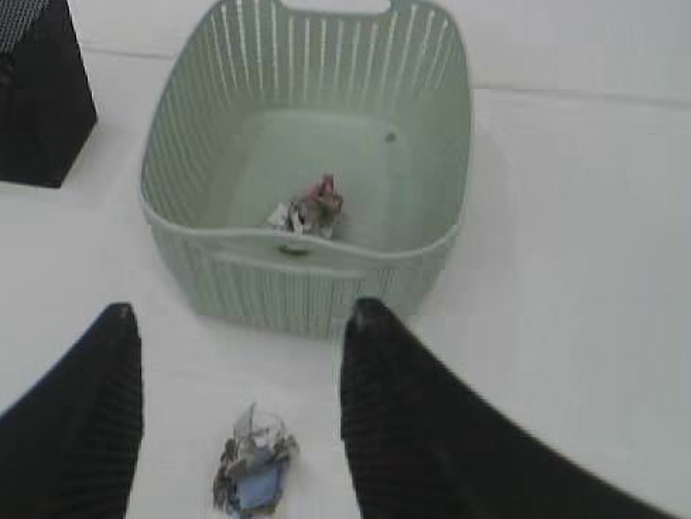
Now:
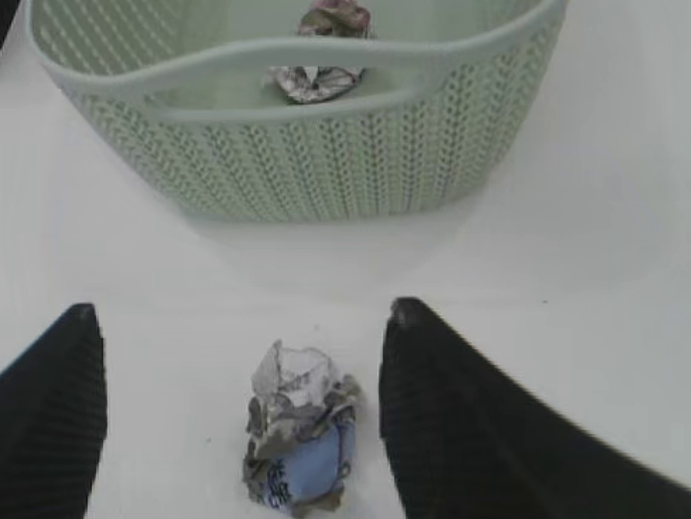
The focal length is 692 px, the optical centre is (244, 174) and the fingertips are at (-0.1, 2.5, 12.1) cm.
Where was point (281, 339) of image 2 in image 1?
[255, 402]
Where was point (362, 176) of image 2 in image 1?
[322, 314]
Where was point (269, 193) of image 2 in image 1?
[261, 311]
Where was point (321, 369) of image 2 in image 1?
[277, 426]
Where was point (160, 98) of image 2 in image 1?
[213, 245]
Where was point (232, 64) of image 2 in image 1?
[260, 239]
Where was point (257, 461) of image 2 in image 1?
[225, 478]
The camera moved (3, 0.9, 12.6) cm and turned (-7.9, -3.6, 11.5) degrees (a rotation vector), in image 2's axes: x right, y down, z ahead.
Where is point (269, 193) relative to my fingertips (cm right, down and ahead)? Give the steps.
In image 1: (261, 311)
Lens distortion: small
Without the rotation = (261, 311) rotated by (7.9, 3.6, -11.5) degrees = (321, 205)
Disparity in x = 321 − 269 = 52 px
Pixels from centre = 321 − 244 = 77 px
Depth = (focal length × move right − pixels from centre × move ahead) ÷ disparity = (692 × 3 − 77 × 12.6) ÷ 52 = (2076 − 970.2) ÷ 52 = 1105.8 ÷ 52 = 21.3 cm
Right of the camera = (x − centre x) × depth ÷ focal length = (269 − 244) × 21.3 ÷ 692 = 0.8 cm
Down from the camera = (y − centre y) × depth ÷ focal length = (193 − 174) × 21.3 ÷ 692 = 0.6 cm
Offset = (right, down, depth) − fingertips = (0.8, 0.6, 21.3) − (-0.1, 2.5, 12.1) = (0.9, -1.9, 9.2) cm
Would the fingertips close on that exact spot? no
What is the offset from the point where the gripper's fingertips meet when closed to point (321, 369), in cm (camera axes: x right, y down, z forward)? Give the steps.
In image 1: (277, 426)
Lens distortion: small
Without the rotation = (277, 426) rotated by (7.9, 3.6, -11.5) degrees = (357, 309)
Disparity in y = 309 − 369 = -60 px
Pixels from centre = 309 − 174 = 135 px
Depth = (focal length × move down − pixels from centre × move ahead) ÷ disparity = (692 × 0.9 − 135 × 12.6) ÷ (-60) = (622.8 − 1701) ÷ (-60) = -1078.2 ÷ (-60) = 18.0 cm
Right of the camera = (x − centre x) × depth ÷ focal length = (321 − 244) × 18.0 ÷ 692 = 2.0 cm
Down from the camera = (y − centre y) × depth ÷ focal length = (369 − 174) × 18.0 ÷ 692 = 5.1 cm
Offset = (right, down, depth) − fingertips = (2.0, 5.1, 18.0) − (-0.1, 2.5, 12.1) = (2.1, 2.6, 5.9) cm
Would the fingertips close on that exact spot? no
